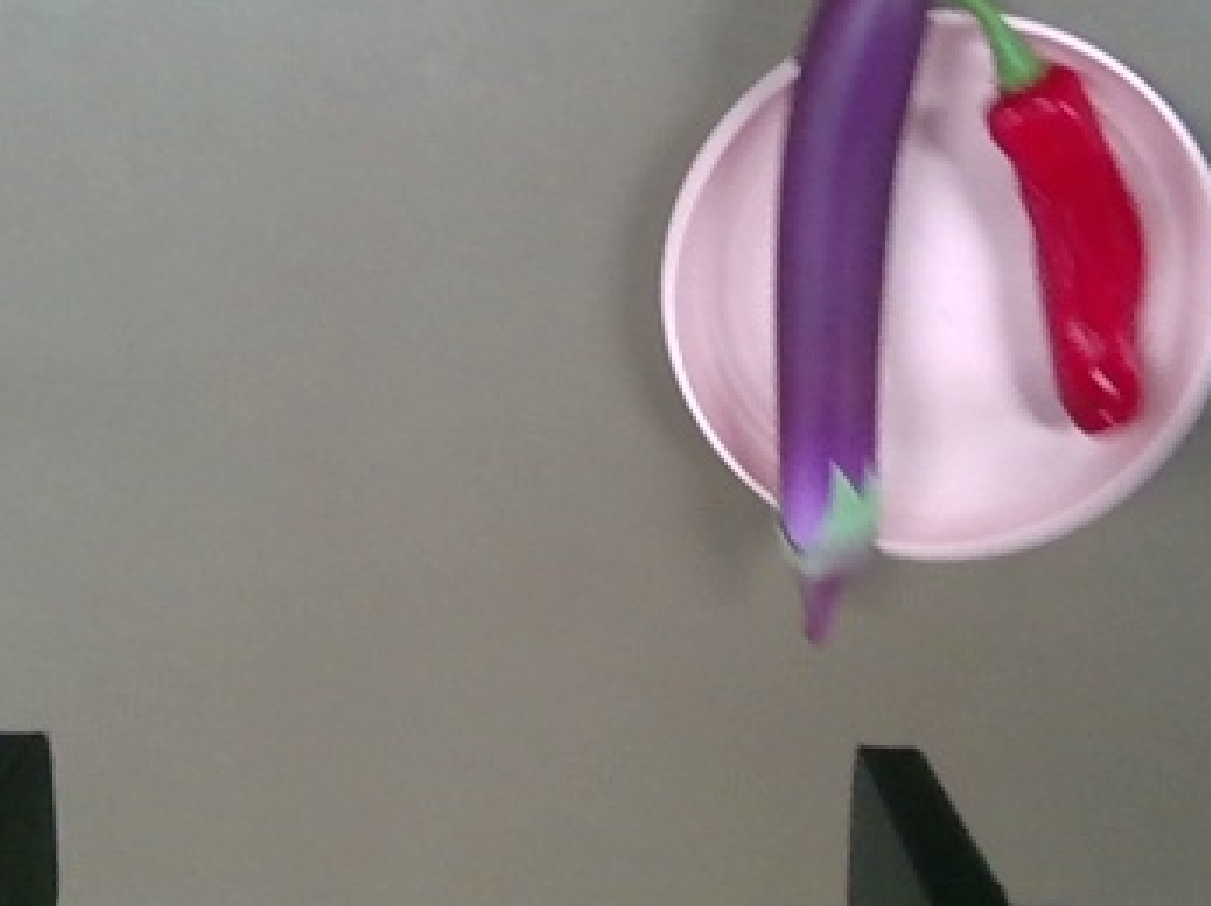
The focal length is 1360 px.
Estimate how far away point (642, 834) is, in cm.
57.2
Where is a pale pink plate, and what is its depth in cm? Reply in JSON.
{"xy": [950, 453], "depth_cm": 51.6}
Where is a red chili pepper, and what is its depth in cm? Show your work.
Location: (1079, 215)
Edges: (1032, 54), (1130, 422)
Apparent span = √((1130 − 1032)² + (422 − 54)²) = 381 px
Physical span ≈ 13.6 cm
Depth = focal length × physical span ÷ apparent span = 1360 × 13.6 ÷ 381 = 48.5 cm
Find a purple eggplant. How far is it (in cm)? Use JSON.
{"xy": [848, 229], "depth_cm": 44.4}
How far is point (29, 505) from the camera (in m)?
0.573
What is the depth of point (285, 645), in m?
0.573
